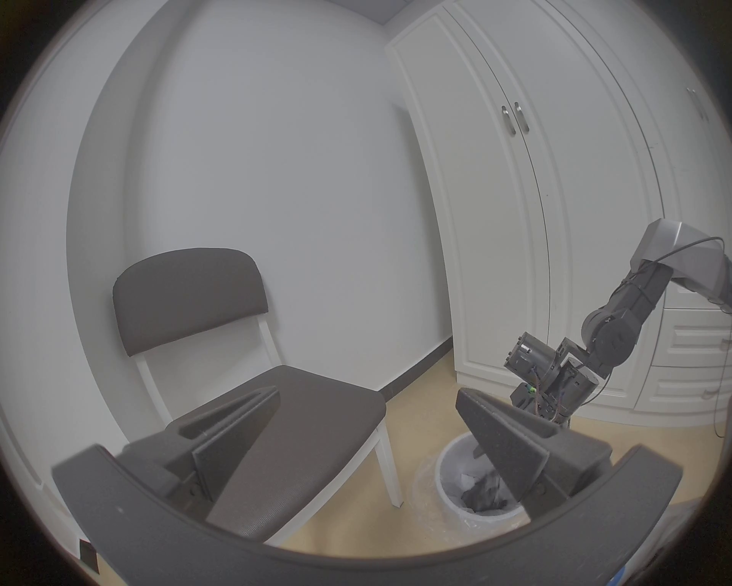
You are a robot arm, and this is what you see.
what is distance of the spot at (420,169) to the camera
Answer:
About 103.0 centimeters.
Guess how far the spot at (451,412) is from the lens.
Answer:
The depth is 72.2 centimeters.
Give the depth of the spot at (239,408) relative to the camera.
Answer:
Looks like 6.4 centimeters.
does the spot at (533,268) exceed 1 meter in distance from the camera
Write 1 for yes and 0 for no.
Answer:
0
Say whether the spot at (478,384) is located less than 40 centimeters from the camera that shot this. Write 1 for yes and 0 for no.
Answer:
0
